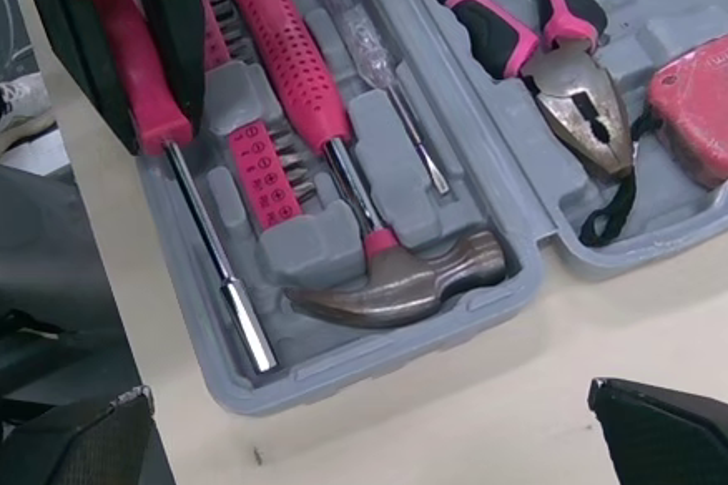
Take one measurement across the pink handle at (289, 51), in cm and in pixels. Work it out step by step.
Actual size: about 2.1 cm
Opposite edges: (265, 63), (313, 41)
Size in the image = sqrt((313 - 265)^2 + (63 - 41)^2) = 53 px
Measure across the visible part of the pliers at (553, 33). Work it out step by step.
Actual size: about 4.7 cm
Opposite edges: (490, 75), (597, 5)
Size in the image = sqrt((597 - 490)^2 + (75 - 5)^2) = 128 px
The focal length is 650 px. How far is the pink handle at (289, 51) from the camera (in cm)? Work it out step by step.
Depth = focal length * actual size / size in the image = 650 * 2.1 / 53 = 25.8 cm
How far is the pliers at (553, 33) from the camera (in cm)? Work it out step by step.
Depth = focal length * actual size / size in the image = 650 * 4.7 / 128 = 23.9 cm
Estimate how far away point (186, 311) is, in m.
0.234
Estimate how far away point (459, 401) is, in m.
0.221
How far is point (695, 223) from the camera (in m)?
0.211
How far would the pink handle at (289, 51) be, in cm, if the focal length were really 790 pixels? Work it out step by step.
Depth = focal length * actual size / size in the image = 790 * 2.1 / 53 = 31.3 cm
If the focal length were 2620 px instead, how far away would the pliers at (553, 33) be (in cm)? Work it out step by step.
Depth = focal length * actual size / size in the image = 2620 * 4.7 / 128 = 96.2 cm
